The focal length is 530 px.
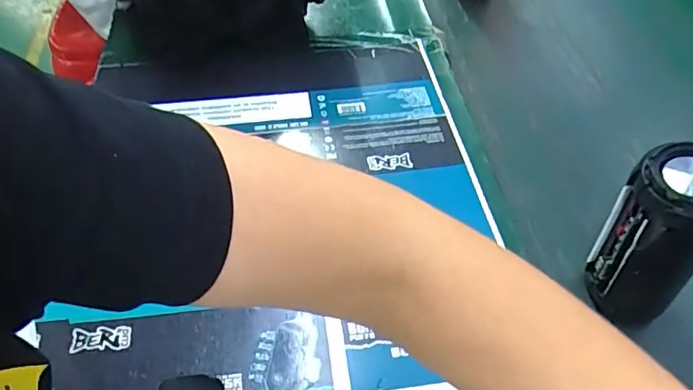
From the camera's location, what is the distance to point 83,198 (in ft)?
0.540

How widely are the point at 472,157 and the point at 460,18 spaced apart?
0.770 feet

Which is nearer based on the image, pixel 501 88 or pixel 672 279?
pixel 672 279

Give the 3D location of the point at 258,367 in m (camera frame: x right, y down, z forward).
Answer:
(-0.063, 0.123, 0.375)

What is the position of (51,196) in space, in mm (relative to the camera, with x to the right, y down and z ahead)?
(-88, 1, 159)

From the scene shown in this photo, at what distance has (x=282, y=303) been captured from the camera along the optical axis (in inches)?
9.63

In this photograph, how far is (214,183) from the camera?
189 millimetres

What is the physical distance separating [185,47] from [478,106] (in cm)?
35.8

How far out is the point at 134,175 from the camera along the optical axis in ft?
0.563

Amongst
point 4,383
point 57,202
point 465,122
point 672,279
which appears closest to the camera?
point 57,202

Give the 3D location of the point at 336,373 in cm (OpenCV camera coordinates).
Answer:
(-0.7, 12.7, 37.3)

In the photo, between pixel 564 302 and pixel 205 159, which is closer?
pixel 205 159

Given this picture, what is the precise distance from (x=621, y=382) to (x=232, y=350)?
0.260m

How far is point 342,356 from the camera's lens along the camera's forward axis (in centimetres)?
38.2

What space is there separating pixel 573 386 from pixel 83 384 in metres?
0.314

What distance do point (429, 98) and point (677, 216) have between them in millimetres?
291

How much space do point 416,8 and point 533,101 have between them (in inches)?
8.35

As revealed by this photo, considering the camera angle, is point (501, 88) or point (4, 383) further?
point (501, 88)

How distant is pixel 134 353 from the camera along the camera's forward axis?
38.2cm

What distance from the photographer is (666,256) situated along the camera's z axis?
34.2cm

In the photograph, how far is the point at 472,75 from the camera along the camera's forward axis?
591 mm

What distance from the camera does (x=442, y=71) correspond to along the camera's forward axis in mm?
592

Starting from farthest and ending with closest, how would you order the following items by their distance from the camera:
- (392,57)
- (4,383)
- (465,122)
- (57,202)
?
(392,57)
(465,122)
(4,383)
(57,202)
